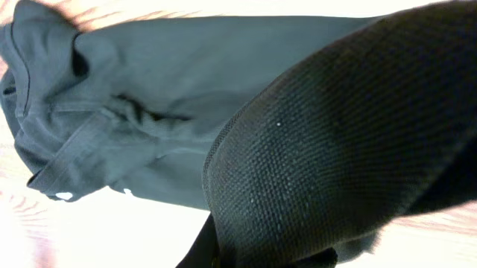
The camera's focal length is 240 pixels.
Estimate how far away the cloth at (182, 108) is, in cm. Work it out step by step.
Actual span ~ 18.9 cm
Opposite edges: (177, 204), (187, 18)
Span in pixels = sqrt((187 - 177)**2 + (204 - 18)**2) = 186 px
Distance from the camera = focal length * actual span / span in pixels = 240 * 18.9 / 186 = 24.4 cm
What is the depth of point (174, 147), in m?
0.218
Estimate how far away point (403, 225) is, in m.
0.193
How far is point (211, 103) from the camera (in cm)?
21.2
